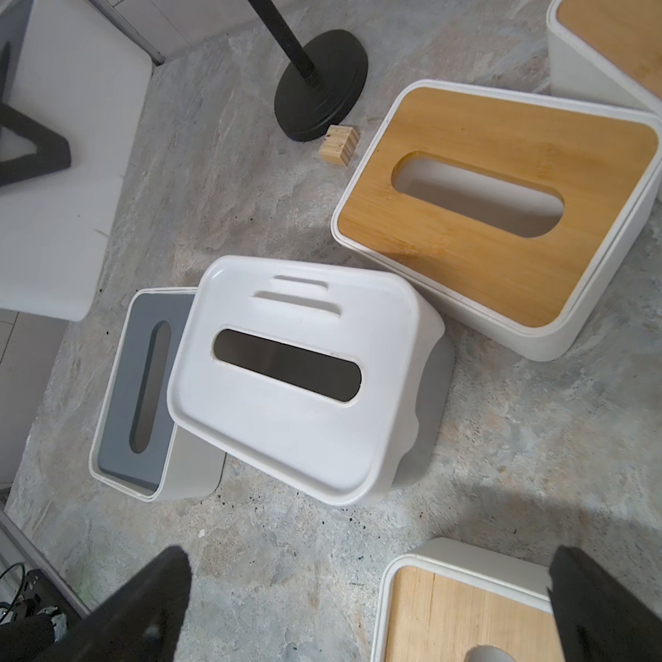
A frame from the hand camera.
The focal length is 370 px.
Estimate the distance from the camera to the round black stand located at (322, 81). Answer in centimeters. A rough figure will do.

40 centimetres

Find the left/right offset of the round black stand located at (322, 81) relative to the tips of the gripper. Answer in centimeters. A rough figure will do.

6 centimetres to the left

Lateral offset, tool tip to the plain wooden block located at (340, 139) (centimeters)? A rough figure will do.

3 centimetres to the left

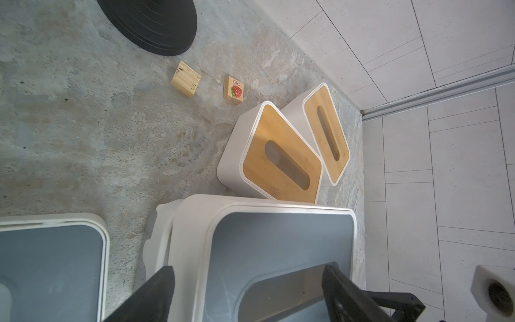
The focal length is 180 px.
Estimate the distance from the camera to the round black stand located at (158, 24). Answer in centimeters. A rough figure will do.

21 centimetres

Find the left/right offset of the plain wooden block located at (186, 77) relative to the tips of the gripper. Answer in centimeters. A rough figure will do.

8 centimetres to the left

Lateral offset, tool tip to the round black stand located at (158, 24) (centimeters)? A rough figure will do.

11 centimetres to the left

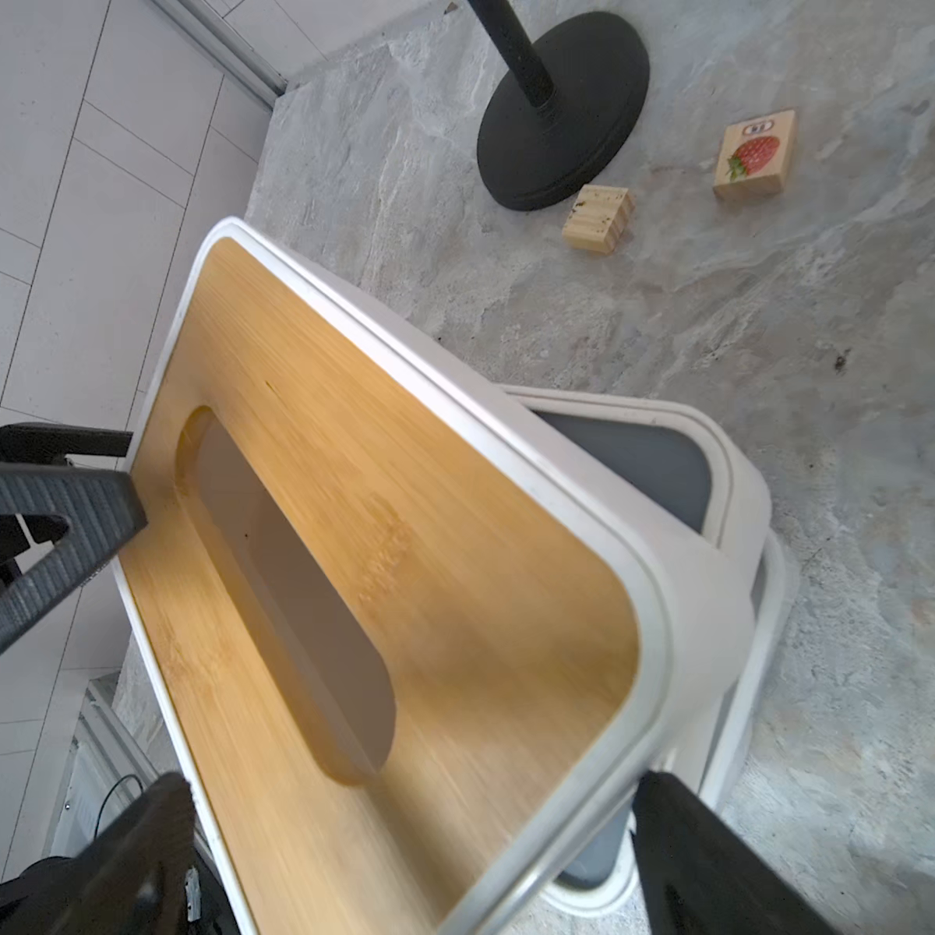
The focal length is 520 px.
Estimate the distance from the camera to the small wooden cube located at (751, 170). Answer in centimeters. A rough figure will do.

26 centimetres

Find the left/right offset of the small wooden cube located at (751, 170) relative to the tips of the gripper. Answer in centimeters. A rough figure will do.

17 centimetres to the right

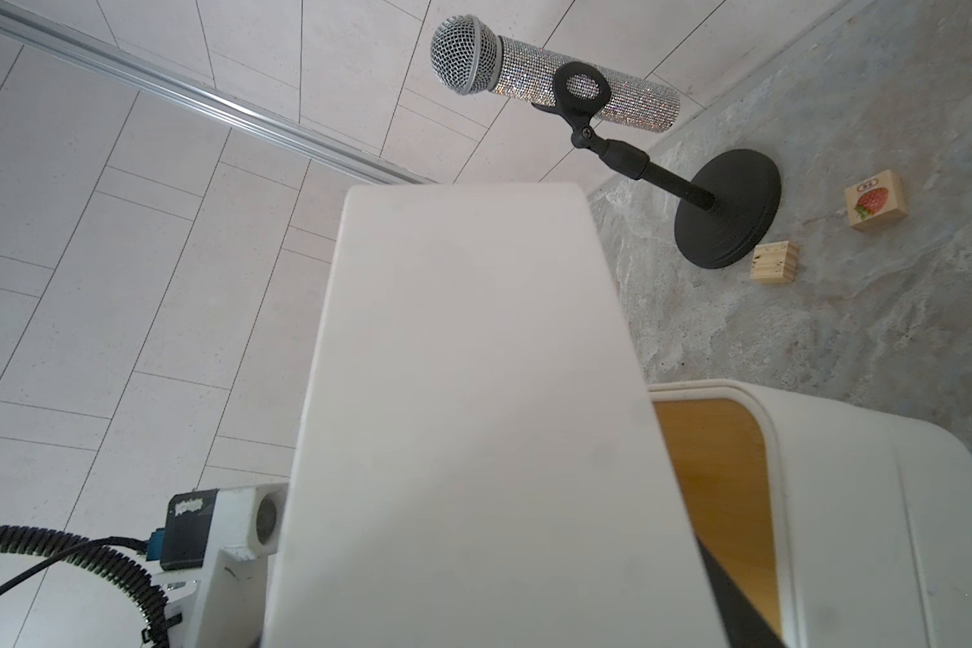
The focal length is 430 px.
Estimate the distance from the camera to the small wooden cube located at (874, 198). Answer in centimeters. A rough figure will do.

30 centimetres

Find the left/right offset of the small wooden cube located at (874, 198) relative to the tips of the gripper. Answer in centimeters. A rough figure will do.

25 centimetres to the right

